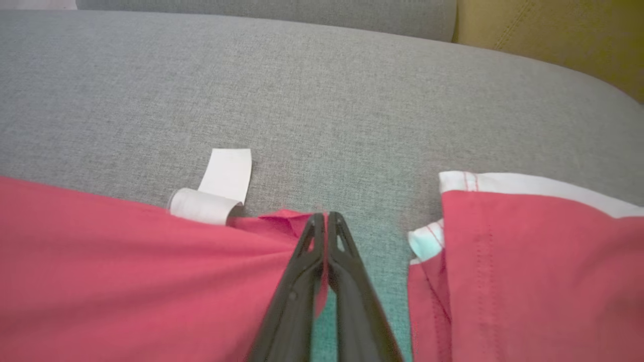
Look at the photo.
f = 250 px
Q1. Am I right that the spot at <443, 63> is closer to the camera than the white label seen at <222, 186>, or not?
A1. No.

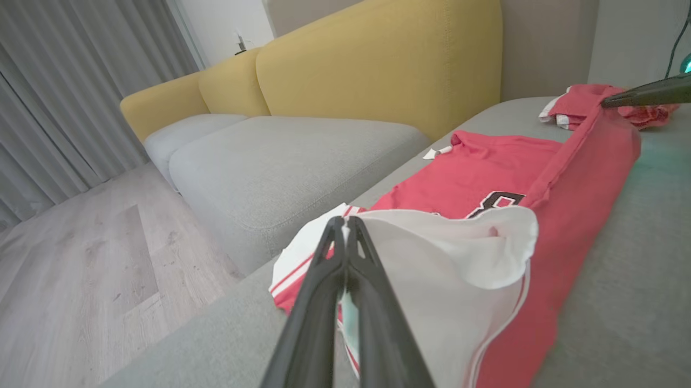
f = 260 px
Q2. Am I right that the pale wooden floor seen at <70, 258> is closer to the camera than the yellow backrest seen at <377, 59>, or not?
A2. No.

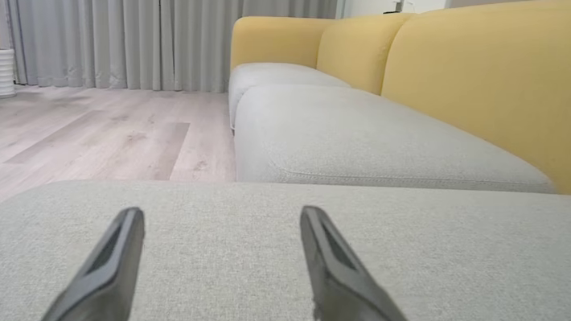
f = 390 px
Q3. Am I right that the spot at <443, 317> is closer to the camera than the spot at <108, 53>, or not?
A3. Yes.

